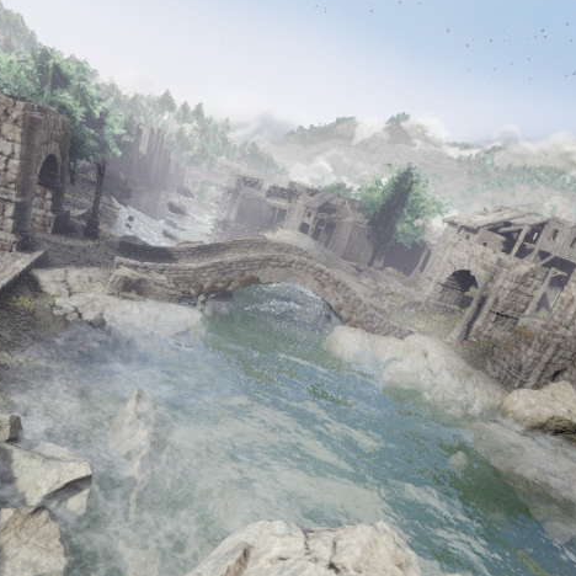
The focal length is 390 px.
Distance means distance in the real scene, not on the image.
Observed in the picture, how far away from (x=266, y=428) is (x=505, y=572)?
8.63m

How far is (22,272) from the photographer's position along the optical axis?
15.5 metres

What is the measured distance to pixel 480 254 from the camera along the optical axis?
30.1 meters

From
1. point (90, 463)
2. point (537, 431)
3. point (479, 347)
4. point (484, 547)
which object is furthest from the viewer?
point (479, 347)

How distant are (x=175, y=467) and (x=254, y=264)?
13.7 metres

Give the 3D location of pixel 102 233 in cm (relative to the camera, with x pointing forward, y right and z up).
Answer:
(2879, -1361, 392)

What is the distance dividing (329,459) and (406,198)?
40.7 meters

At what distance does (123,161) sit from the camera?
7929 cm

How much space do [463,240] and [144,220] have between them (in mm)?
34126

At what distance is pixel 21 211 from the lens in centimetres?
1722

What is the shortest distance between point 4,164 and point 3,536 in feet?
48.9

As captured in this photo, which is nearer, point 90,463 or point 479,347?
point 90,463

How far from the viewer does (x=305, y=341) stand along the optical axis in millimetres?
24811

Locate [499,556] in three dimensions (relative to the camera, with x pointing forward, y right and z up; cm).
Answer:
(1186, 651, -834)

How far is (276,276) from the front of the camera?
76.3 ft

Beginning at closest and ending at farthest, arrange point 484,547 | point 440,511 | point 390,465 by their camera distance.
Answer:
point 484,547, point 440,511, point 390,465

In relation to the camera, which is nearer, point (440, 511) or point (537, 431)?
point (440, 511)

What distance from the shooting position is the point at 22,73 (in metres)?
40.9

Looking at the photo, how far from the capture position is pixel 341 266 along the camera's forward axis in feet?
146

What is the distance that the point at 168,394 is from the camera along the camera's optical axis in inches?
571

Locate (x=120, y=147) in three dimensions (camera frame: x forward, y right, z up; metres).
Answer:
(65.35, -27.63, 22.85)

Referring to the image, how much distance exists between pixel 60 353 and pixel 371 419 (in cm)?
1310

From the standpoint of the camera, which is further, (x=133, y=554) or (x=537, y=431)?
(x=537, y=431)
